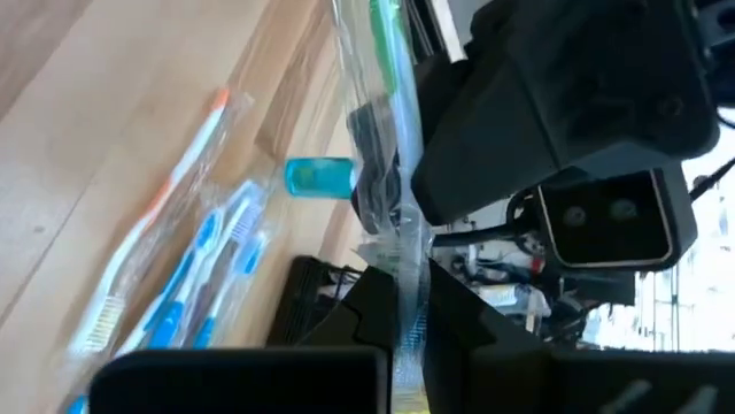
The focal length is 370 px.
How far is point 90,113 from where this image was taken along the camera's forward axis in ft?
0.653

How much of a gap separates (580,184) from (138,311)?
249 millimetres

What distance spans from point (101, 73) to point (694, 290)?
14.828ft

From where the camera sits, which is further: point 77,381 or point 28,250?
point 77,381

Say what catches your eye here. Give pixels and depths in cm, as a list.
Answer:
- orange wrapped brush (172, 183): 23.9 cm
- green brush (385, 46): 9.0 cm

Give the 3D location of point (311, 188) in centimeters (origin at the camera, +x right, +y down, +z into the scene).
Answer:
(-4.9, -1.7, 32.7)

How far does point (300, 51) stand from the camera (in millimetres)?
341

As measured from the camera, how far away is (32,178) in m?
0.181

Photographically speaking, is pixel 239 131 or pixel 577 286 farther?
pixel 577 286

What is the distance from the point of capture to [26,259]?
0.181m

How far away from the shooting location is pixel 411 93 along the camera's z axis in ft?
0.298

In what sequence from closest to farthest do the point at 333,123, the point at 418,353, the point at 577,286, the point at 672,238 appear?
the point at 418,353 < the point at 672,238 < the point at 333,123 < the point at 577,286

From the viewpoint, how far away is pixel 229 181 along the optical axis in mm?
282

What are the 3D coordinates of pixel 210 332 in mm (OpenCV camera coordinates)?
(-111, 88, 262)

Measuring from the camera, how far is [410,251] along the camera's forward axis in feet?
0.293

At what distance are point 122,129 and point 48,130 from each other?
0.035m

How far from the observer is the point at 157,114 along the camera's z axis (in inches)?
9.10

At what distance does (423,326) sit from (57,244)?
0.204m
